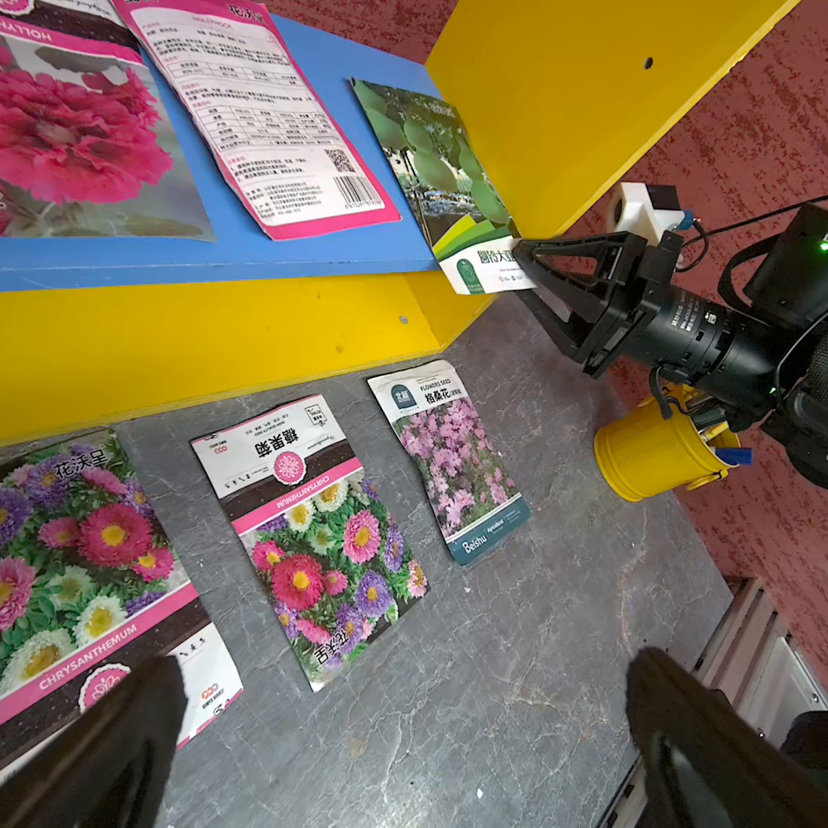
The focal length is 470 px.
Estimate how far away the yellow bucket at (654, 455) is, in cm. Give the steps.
Real size ≈ 11.0 cm
Opposite edges: (611, 486), (696, 431)
Size in the image = √((696 − 611)² + (486 − 431)²) = 101 px
Depth = focal length × real size ÷ size in the image = 470 × 11.0 ÷ 101 = 51.2 cm
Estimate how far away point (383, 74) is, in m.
0.374
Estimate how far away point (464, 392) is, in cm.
47.6
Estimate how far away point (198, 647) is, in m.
0.266
